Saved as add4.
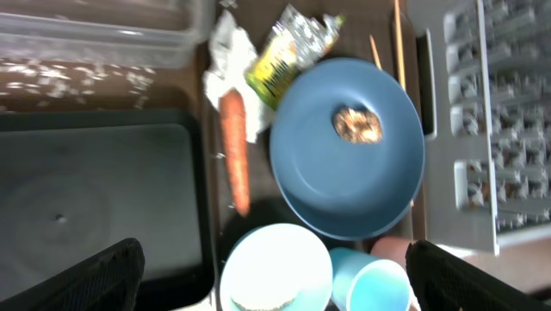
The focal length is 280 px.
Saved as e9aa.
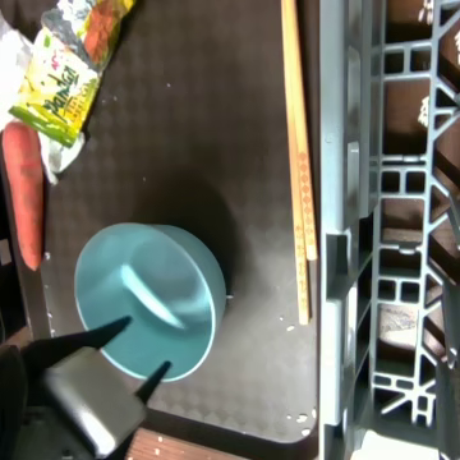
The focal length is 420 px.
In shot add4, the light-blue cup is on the right.
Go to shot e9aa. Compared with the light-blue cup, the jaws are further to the right in the image.
